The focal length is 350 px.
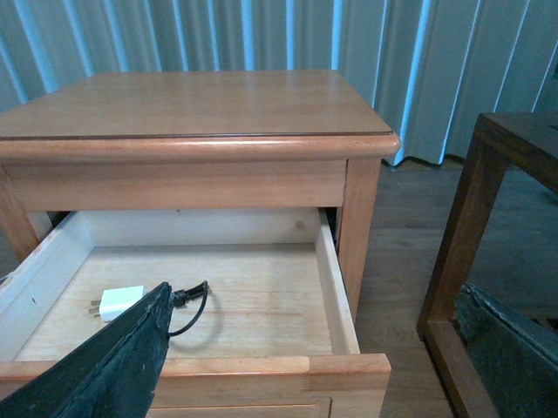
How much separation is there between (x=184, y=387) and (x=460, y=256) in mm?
574

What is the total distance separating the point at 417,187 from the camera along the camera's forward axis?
4.726ft

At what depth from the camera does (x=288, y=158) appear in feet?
1.240

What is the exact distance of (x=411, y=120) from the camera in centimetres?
146.0

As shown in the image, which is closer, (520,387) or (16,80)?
(520,387)

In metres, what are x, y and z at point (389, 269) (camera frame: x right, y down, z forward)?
(0.314, 0.161, 0.991)

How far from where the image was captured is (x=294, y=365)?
0.786 feet

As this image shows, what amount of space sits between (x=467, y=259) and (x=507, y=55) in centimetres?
98.5

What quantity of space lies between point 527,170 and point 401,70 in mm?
1030

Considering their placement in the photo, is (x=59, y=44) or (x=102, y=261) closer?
(x=102, y=261)

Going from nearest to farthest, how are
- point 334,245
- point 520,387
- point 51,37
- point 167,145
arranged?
point 520,387
point 167,145
point 334,245
point 51,37

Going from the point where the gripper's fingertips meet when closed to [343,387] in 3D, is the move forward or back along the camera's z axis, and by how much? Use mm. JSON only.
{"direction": "forward", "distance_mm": 146}

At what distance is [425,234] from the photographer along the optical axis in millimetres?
1151

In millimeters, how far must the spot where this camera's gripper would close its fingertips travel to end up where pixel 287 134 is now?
288

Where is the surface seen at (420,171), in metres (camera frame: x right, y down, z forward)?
(0.638, -0.186, 1.564)

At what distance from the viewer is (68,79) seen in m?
1.239

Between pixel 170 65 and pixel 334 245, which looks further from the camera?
pixel 170 65

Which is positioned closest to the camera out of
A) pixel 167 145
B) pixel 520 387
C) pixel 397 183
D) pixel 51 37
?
pixel 520 387

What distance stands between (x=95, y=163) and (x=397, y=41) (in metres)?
1.240

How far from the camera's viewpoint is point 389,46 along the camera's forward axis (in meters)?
1.291

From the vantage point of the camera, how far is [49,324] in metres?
0.403

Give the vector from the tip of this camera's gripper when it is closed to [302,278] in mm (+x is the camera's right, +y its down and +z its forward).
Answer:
(24, 65, 364)

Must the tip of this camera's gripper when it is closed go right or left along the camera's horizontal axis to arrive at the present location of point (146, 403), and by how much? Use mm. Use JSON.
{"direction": "left", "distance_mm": 40}

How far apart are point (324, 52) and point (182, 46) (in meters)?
0.507

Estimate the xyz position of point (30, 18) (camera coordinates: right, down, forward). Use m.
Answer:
(-0.816, -0.640, 1.132)

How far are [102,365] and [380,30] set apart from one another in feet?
4.596

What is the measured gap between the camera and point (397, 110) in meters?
1.406
